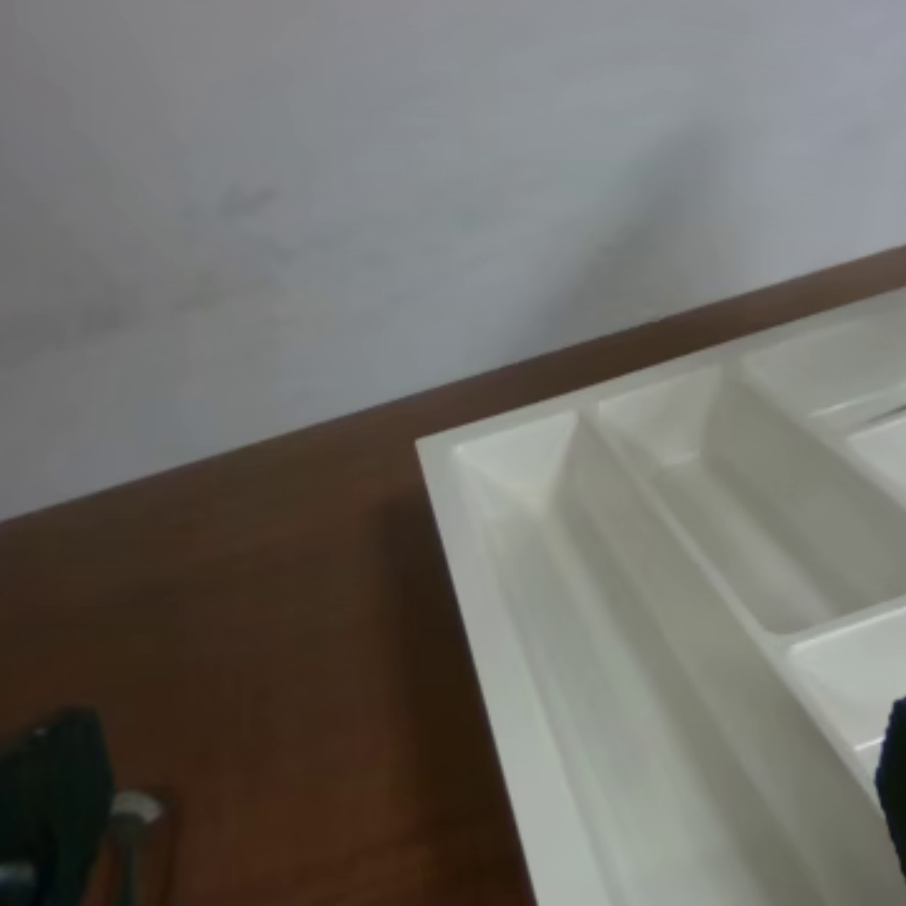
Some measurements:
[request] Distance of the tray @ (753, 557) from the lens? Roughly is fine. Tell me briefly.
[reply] 38 centimetres, roughly.
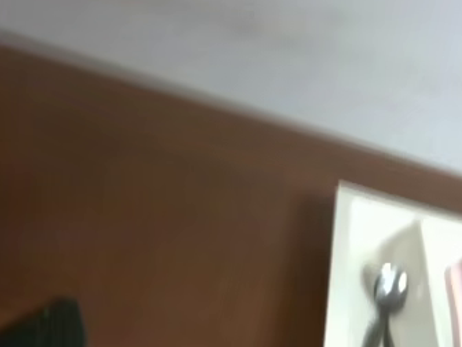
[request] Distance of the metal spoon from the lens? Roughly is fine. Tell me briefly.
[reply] 42 centimetres, roughly.
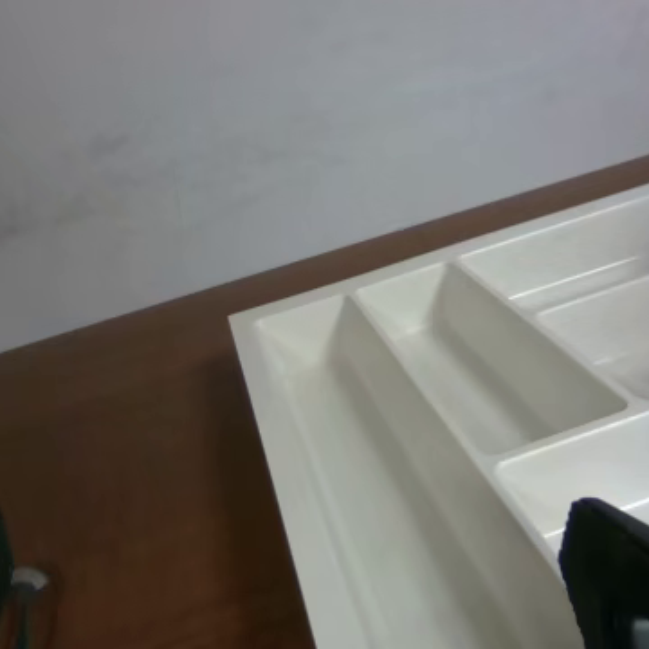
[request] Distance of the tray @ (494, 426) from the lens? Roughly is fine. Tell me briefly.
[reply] 35 centimetres, roughly.
